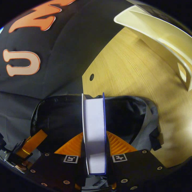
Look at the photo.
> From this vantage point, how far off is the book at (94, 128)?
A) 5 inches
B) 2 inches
A) 5 inches
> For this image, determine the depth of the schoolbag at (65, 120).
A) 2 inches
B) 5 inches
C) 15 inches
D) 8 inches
D) 8 inches
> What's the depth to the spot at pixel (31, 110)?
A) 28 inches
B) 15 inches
A) 28 inches
